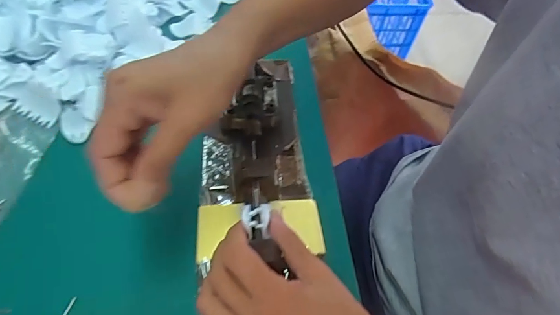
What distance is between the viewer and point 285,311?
0.807ft

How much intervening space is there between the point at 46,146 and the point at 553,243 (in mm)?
423

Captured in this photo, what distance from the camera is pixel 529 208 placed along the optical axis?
0.23 metres

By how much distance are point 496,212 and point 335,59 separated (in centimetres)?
49.1

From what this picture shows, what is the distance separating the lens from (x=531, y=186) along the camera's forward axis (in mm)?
232

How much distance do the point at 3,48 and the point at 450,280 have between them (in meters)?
0.49

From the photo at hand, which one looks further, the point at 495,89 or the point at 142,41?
the point at 142,41

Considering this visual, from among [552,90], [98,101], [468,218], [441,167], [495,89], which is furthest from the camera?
[98,101]

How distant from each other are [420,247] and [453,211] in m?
0.08

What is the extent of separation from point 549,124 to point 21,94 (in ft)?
1.49

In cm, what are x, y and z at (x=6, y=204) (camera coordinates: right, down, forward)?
(-24.7, 4.2, 33.1)

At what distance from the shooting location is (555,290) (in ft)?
0.70

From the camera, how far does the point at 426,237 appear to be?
0.35m

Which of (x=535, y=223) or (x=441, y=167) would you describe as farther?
(x=441, y=167)

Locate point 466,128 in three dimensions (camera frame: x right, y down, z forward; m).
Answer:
(0.138, -0.022, 0.276)

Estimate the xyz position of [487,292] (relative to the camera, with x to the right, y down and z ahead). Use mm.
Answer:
(149, 97, 266)

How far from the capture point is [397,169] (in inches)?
20.29

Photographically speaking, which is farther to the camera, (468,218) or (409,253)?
(409,253)

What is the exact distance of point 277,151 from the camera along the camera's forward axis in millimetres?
374

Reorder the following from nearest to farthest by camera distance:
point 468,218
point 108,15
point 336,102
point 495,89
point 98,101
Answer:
point 495,89 < point 468,218 < point 98,101 < point 108,15 < point 336,102

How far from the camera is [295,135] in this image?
15.25 inches

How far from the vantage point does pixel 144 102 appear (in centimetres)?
22.5

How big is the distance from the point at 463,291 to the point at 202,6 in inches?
17.01
